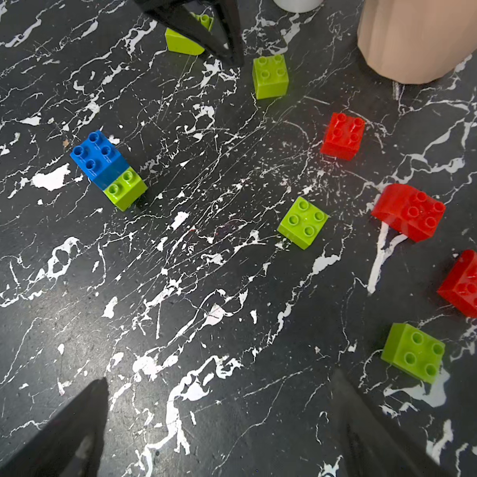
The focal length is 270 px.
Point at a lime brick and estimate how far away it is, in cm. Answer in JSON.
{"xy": [413, 350], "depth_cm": 21.0}
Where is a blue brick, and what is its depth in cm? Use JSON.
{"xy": [99, 159], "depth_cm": 21.8}
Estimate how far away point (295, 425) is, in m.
0.22
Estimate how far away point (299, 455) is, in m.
0.21
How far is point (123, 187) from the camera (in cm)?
23.2
